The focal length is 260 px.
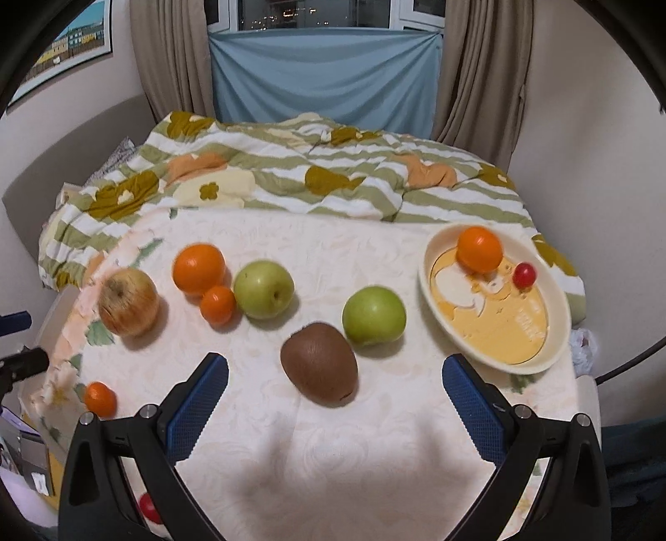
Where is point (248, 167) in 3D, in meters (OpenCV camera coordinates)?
(-0.300, -0.410, 0.793)

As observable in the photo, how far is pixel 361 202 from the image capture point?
0.57 metres

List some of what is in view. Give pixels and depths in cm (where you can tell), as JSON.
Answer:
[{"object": "bed", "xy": [333, 183], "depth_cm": 67.8}, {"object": "striped floral quilt", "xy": [271, 178], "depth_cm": 70.2}, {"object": "night window", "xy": [312, 13]}]

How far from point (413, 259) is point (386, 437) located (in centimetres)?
19.7

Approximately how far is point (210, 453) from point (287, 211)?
0.60 metres

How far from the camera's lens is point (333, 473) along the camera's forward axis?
0.499 ft

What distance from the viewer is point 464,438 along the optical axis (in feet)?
0.54

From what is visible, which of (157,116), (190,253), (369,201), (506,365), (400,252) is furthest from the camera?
(157,116)

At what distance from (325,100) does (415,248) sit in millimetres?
1349

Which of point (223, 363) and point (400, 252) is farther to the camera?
point (400, 252)

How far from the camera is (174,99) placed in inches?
38.12

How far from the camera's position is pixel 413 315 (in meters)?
0.24

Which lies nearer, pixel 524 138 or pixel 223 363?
pixel 223 363

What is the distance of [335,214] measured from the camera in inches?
21.62

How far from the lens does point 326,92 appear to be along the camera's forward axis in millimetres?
1143

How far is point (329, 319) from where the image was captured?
238mm

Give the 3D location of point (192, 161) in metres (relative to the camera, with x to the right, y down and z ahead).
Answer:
(-0.512, -0.445, 0.744)

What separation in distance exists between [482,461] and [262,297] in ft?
0.78
